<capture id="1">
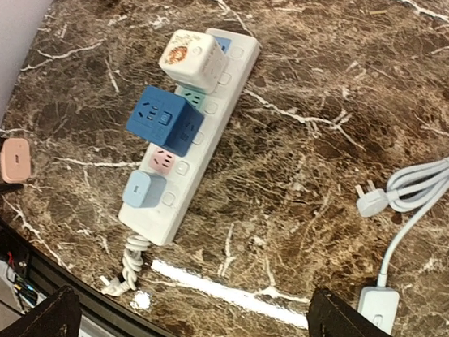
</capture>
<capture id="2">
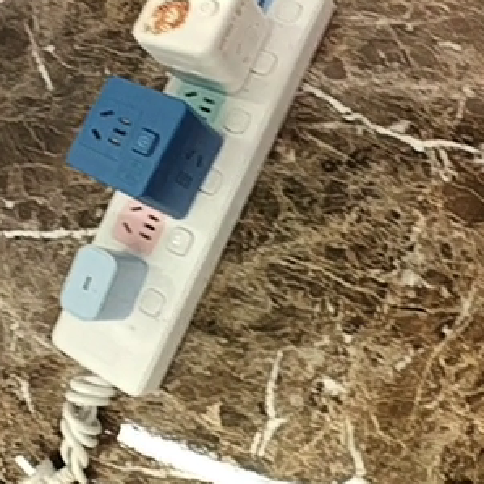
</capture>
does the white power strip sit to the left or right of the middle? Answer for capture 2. left
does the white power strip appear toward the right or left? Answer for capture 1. left
